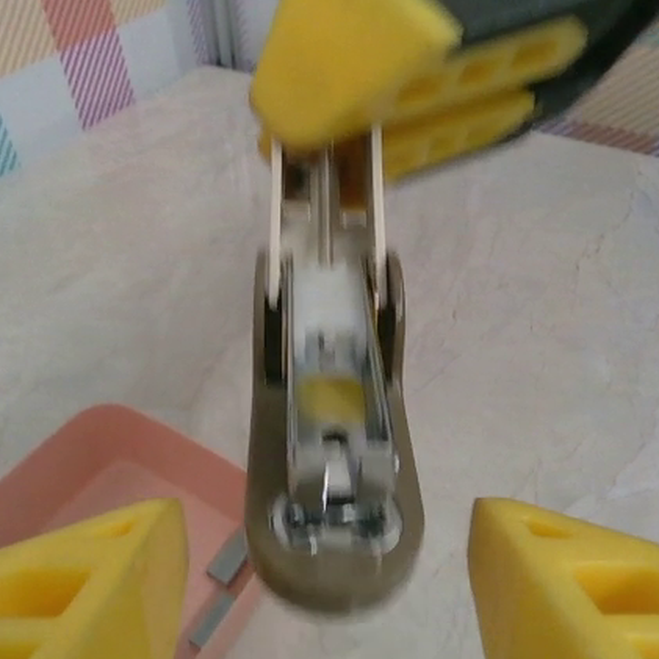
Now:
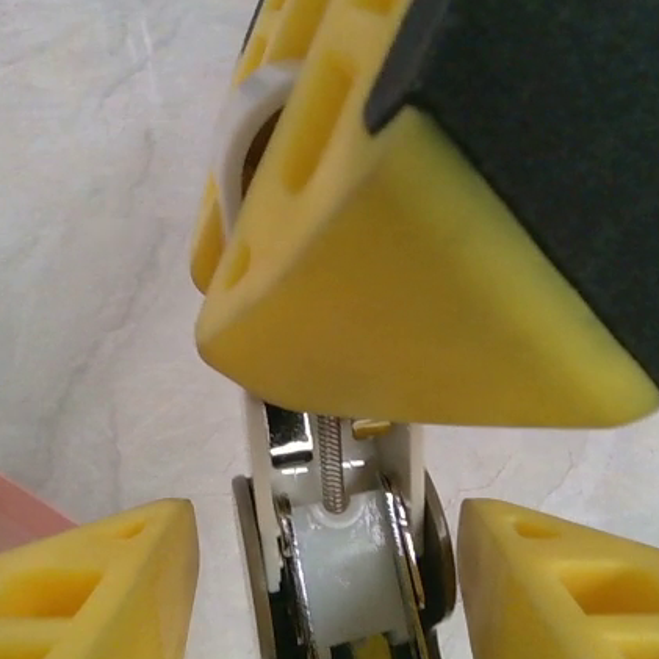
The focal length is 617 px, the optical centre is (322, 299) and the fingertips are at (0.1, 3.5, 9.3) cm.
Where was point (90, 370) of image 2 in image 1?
[216, 369]
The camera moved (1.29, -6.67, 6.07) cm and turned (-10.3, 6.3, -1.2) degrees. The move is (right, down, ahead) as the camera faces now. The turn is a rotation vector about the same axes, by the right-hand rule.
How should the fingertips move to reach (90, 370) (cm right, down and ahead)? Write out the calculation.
Same point in image 1: (216, 369)
Lens distortion: small
Without the rotation = (216, 369) rotated by (10.3, -6.3, 1.2) degrees = (145, 255)
Shift in y = 255 - 370 = -115 px
Pixels from centre = 255 - 299 = -44 px
Depth = (focal length * move down - pixels from centre * move ahead) / shift = (617 * (-6.67) - (-44) * 6.07) / (-115) = (-4115.39 - (-267.08)) / (-115) = -3848.31 / (-115) = 33.5 cm
Right of the camera = (x - centre x) * depth / focal length = (90 - 322) * 33.5 / 617 = -12.6 cm
Down from the camera = (y - centre y) * depth / focal length = (370 - 299) * 33.5 / 617 = 3.9 cm
Offset = (right, down, depth) - fingertips = (-12.6, 3.9, 33.5) - (0.1, 3.5, 9.3) = (-12.7, 0.4, 24.2) cm
Is that point where the fingertips would close? no
